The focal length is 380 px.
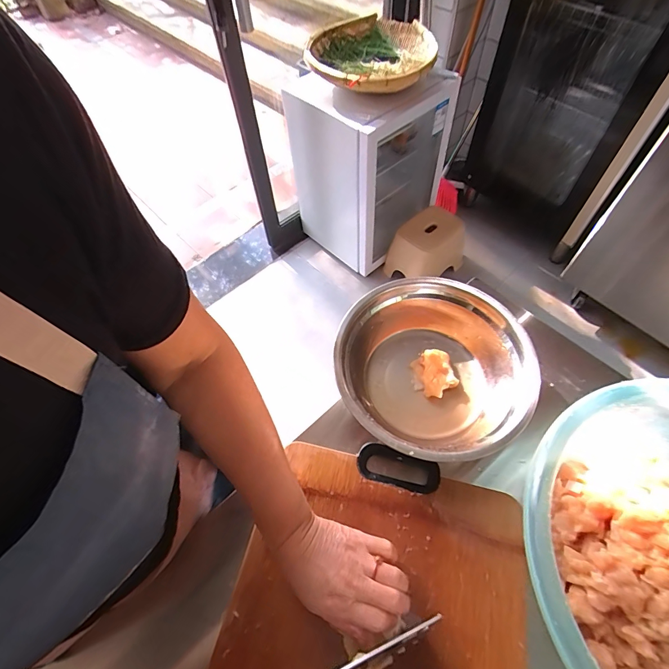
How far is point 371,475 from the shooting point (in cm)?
45.4

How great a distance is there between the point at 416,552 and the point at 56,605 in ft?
1.07

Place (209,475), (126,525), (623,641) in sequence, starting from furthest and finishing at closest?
1. (209,475)
2. (623,641)
3. (126,525)

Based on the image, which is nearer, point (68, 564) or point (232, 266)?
point (68, 564)

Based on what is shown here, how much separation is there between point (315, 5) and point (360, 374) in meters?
1.39

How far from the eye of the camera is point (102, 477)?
196 mm

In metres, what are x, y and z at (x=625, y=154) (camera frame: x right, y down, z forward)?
(0.720, -0.445, 0.930)

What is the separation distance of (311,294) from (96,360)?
1263 millimetres

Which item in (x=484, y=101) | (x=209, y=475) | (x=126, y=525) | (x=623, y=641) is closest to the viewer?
(x=126, y=525)

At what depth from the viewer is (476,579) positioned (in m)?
0.39

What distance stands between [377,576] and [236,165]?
67.25 inches

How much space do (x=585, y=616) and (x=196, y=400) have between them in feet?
1.38

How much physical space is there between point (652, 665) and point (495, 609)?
13.6cm

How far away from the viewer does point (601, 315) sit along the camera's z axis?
1201 mm

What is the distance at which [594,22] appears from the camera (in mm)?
618

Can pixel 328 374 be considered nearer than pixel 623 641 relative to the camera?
No

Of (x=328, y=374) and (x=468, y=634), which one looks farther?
(x=328, y=374)

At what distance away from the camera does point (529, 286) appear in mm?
1310

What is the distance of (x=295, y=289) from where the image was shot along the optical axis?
1.46 m

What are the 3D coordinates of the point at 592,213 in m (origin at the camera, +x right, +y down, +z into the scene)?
(0.756, -0.356, 1.102)

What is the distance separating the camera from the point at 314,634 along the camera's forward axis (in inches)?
14.94

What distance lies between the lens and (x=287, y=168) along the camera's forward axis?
1.58m

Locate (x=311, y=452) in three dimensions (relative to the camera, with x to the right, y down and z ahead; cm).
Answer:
(-2.9, 14.7, 46.6)
